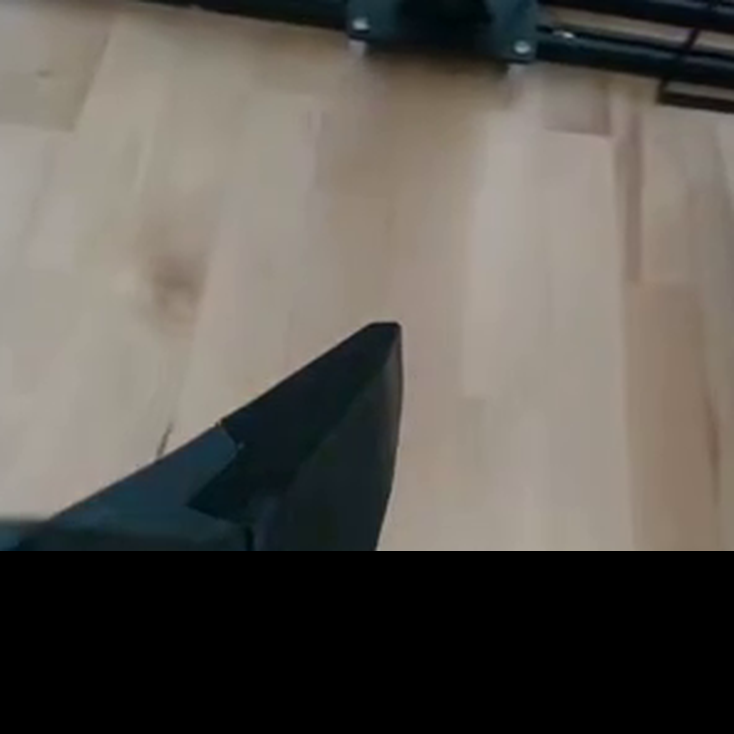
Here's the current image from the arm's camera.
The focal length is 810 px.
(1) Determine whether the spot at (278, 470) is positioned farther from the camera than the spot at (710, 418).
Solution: No.
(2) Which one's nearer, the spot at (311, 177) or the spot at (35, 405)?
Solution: The spot at (35, 405).
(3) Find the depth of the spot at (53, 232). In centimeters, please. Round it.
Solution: Approximately 47 cm.
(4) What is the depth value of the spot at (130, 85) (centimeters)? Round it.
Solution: Approximately 52 cm.
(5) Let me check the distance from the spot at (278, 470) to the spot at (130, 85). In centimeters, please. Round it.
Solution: Approximately 49 cm.
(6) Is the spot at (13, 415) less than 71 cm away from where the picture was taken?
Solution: Yes.
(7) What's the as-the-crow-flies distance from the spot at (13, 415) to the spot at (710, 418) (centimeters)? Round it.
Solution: Approximately 36 cm.
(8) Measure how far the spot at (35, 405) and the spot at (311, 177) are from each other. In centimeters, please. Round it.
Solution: Approximately 19 cm.
